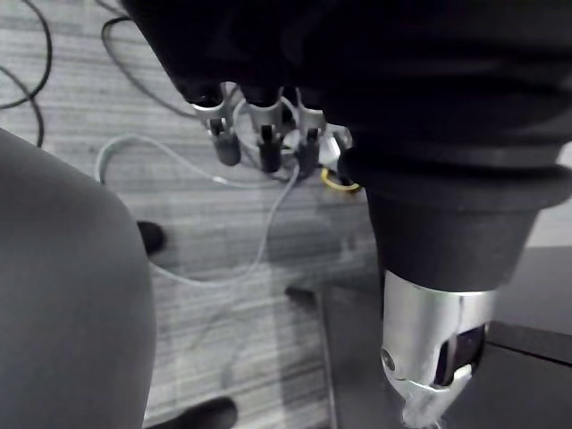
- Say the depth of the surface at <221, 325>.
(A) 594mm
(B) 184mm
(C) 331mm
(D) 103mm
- (A)
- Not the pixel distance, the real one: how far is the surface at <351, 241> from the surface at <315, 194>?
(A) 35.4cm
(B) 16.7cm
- (B)
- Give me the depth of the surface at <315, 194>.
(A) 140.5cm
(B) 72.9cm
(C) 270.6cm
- (B)
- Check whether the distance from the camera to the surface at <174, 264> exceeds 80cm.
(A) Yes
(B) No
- (B)
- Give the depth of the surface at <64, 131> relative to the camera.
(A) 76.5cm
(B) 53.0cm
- (B)
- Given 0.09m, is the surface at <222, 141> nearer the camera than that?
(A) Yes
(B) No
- (B)
